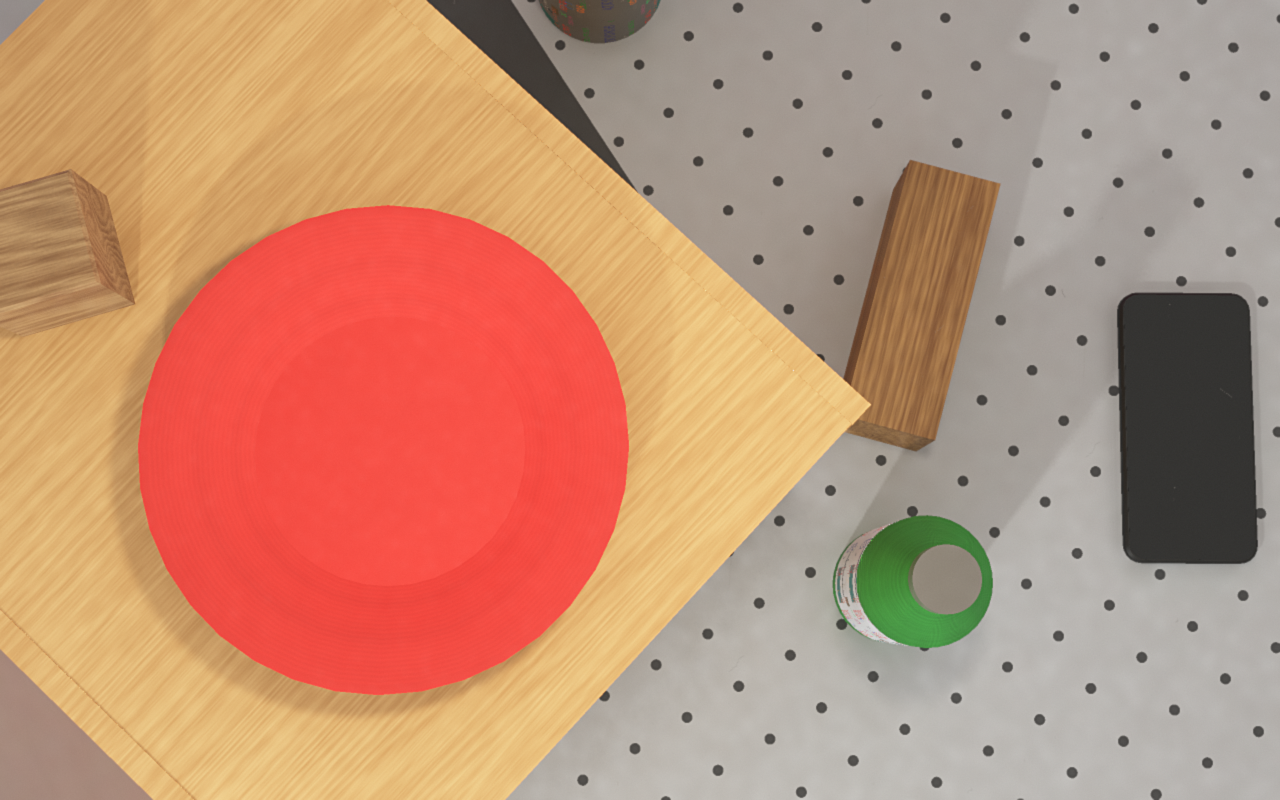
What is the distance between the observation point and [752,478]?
1.995ft

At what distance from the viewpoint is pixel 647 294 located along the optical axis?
0.616 m

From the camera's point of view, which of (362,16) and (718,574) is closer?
(362,16)

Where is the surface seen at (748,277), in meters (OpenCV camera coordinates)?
(0.059, -0.067, 0.946)

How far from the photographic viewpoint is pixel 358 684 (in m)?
0.581

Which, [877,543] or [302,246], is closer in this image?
[302,246]

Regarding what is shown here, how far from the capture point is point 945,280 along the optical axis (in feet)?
2.888

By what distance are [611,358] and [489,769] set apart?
148 millimetres

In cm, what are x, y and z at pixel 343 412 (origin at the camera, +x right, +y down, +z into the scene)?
(-10.4, 0.4, 60.8)

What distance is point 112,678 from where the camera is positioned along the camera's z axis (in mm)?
601

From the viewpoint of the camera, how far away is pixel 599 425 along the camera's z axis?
59.4 centimetres

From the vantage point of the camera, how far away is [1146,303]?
93.4 centimetres

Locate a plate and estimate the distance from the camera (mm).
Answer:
[383, 450], 606 mm

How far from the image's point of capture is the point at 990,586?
795 millimetres

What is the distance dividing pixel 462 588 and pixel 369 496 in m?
0.046

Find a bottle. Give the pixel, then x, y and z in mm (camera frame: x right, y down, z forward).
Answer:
(914, 582), at (118, 79, 745)

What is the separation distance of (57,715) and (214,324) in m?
0.983

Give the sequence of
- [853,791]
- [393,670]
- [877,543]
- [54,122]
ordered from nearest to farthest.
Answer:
[393,670]
[54,122]
[877,543]
[853,791]

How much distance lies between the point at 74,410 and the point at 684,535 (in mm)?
221
